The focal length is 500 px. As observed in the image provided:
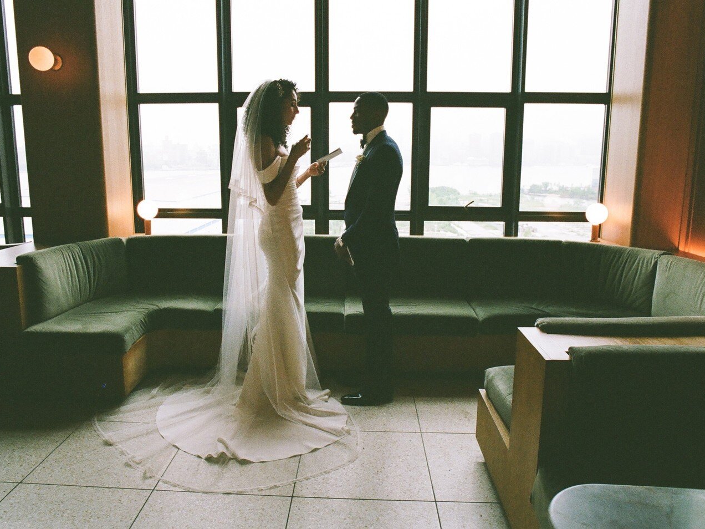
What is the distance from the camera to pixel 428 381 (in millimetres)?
3661

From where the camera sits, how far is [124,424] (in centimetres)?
290

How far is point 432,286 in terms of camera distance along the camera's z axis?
4.15 m

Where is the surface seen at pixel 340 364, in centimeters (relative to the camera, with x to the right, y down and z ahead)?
(-9, 74, 371)

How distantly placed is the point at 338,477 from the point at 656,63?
3.75 metres

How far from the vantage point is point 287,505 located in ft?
7.23

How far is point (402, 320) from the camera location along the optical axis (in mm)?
3506

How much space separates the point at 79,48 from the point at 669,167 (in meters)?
4.68

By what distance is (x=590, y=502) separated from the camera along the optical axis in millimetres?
1012

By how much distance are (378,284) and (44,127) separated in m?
3.04

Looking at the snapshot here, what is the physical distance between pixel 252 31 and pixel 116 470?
3664mm

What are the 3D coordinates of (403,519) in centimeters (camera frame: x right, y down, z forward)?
(22, 108, 214)

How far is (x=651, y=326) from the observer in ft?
6.31

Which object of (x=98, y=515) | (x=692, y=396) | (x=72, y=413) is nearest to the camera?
(x=692, y=396)

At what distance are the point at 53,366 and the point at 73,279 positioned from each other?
66 centimetres

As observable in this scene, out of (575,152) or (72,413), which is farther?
(575,152)

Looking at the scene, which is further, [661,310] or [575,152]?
[575,152]

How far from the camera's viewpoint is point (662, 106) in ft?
12.8

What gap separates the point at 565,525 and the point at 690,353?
0.89 metres

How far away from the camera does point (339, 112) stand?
4.51 meters

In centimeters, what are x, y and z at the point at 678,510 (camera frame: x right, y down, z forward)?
(63, 48, 100)

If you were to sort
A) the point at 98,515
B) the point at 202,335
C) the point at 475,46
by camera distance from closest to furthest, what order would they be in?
the point at 98,515
the point at 202,335
the point at 475,46

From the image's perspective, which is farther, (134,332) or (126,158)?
(126,158)
